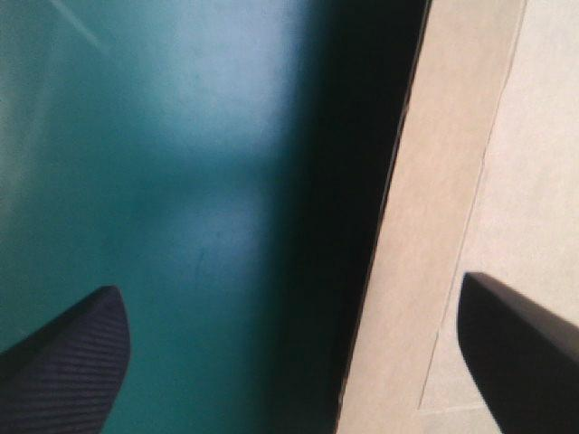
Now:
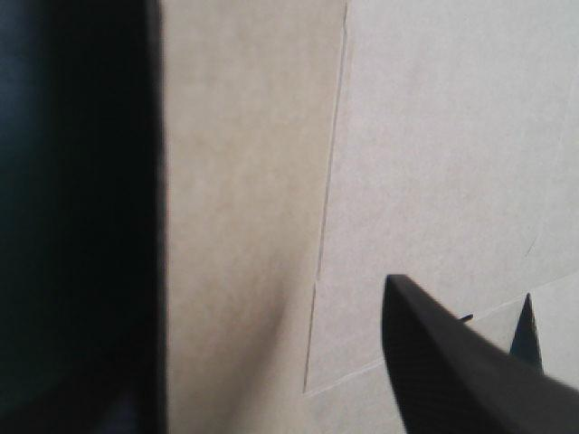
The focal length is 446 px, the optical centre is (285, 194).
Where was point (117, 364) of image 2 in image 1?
on the gripper
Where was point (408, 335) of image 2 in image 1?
on the gripper
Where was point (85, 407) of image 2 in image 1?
on the gripper
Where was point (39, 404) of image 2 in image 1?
on the gripper
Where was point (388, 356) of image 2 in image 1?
on the gripper
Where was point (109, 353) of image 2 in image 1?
on the gripper
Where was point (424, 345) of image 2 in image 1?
on the gripper
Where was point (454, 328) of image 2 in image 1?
on the gripper
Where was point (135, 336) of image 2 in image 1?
on the gripper
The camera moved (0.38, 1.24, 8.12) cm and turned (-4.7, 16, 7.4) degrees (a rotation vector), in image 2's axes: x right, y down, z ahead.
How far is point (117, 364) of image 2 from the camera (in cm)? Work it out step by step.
In image 1: it moves with the camera, so can't triangulate
Depth by eye ≈ 7.9 cm
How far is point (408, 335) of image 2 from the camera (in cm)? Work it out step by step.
In image 1: it moves with the camera, so can't triangulate
Depth by eye ≈ 9.8 cm
